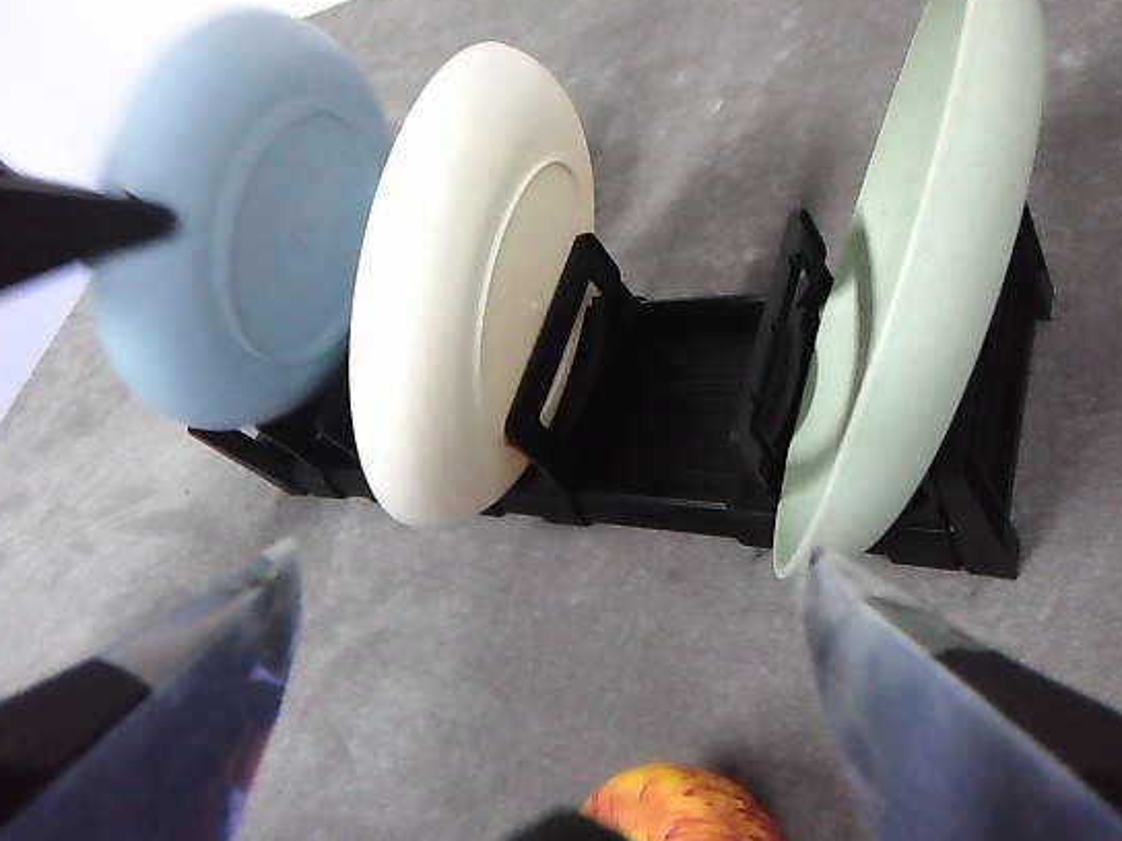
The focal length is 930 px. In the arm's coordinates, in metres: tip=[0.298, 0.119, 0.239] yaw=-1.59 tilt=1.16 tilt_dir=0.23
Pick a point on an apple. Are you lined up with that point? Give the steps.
Apple: at (706, 839)
Going straight down, the gripper lands: below the image
Offset right in the image: about -0.041 m
Offset up in the image: about 0.012 m
Image right, in the arm's axes = (cos(yaw), sin(yaw)) = (cos(-1.59), sin(-1.59)) = (-0.019, -1.000)
Image up, in the arm's axes = (-sin(yaw), cos(yaw)) = (1.000, -0.019)
Move = offset right * image right + offset up * image up = -0.041 * (-0.019, -1.000) + 0.012 * (1.000, -0.019) = (0.013, 0.041) m
Goal = tip + move = (0.298, 0.119) + (0.013, 0.041) = (0.311, 0.160) m
Length of the move = sqrt(0.013^2 + 0.041^2) = 0.043 m
Lined up (within 0.02 m)? 0.043 >= 0.02, so no
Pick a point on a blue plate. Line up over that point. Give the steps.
Blue plate: at (252, 130)
Going straight down, the gripper lands: below the image
Offset right in the image: about -0.151 m
Offset up in the image: about 0.259 m
Image right, in the arm's axes = (cos(yaw), sin(yaw)) = (cos(-1.59), sin(-1.59)) = (-0.019, -1.000)
Image up, in the arm's axes = (-sin(yaw), cos(yaw)) = (1.000, -0.019)
Move = offset right * image right + offset up * image up = -0.151 * (-0.019, -1.000) + 0.259 * (1.000, -0.019) = (0.262, 0.146) m
Goal = tip + move = (0.298, 0.119) + (0.262, 0.146) = (0.560, 0.265) m
Length of the move = sqrt(0.262^2 + 0.146^2) = 0.300 m
Lined up before moving (within 0.02 m)? 0.300 >= 0.02, so no
